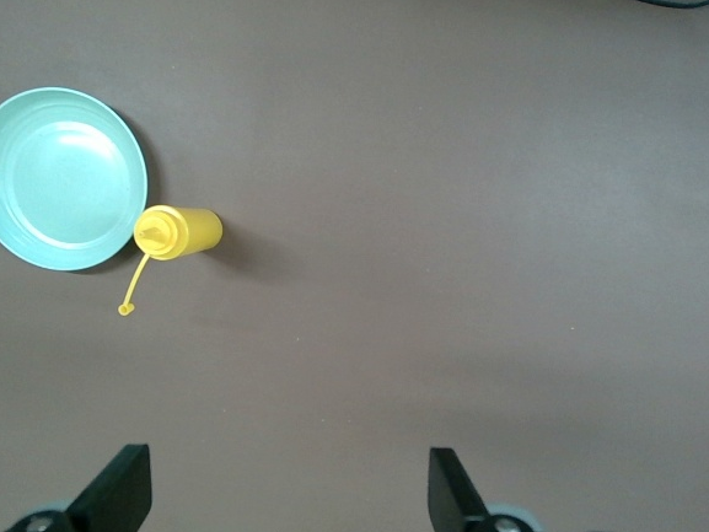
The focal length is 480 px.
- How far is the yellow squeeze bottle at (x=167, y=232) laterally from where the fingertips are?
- 12.1 cm to the left
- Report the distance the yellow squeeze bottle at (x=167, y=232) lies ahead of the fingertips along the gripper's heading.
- 25.3 cm
